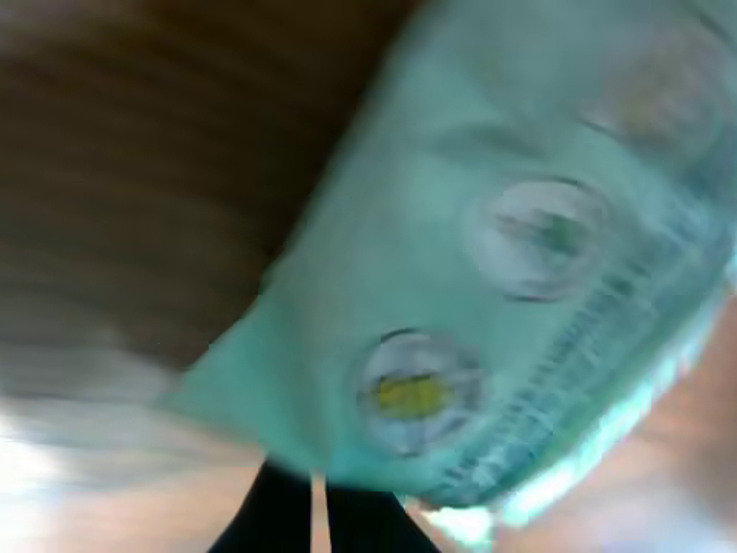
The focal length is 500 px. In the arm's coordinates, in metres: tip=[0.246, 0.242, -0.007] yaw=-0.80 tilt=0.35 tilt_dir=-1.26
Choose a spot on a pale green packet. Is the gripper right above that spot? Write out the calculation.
Pale green packet: at (538, 292)
Spot straight below the gripper: (290, 426)
Offset right in the image ≈ 0.033 m
Offset up in the image ≈ 0.039 m
Image right, in the arm's axes = (cos(yaw), sin(yaw)) = (cos(-0.80), sin(-0.80)) = (0.697, -0.717)
Image up, in the arm's axes = (-sin(yaw), cos(yaw)) = (0.717, 0.697)
Move = offset right · image right + offset up · image up = 0.033 · (0.697, -0.717) + 0.039 · (0.717, 0.697) = (0.051, 0.004) m
Goal = tip + move = (0.246, 0.242) + (0.051, 0.004) = (0.297, 0.246) m
Length of the move = √(0.051² + 0.004²) = 0.051 m
Lined up (within 0.02 m)? 0.051 ≥ 0.02, so no
